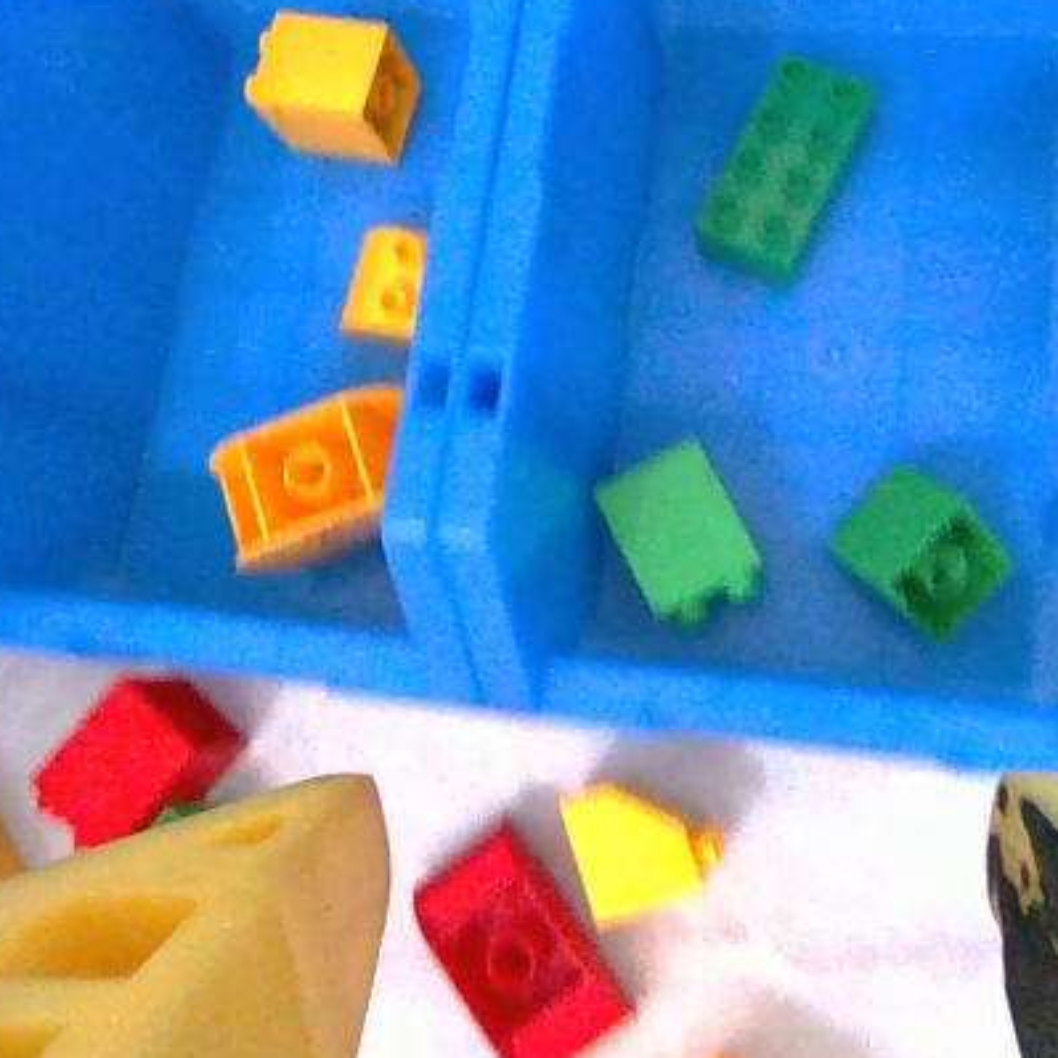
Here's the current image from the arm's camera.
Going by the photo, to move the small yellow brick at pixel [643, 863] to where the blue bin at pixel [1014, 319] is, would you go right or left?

right

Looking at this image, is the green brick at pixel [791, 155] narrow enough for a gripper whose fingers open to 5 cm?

yes

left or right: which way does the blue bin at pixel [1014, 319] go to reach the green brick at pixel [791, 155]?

left

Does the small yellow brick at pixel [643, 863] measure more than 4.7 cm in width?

no

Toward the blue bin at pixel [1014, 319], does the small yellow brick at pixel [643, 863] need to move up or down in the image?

up

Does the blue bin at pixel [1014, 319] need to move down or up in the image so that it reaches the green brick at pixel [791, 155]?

up

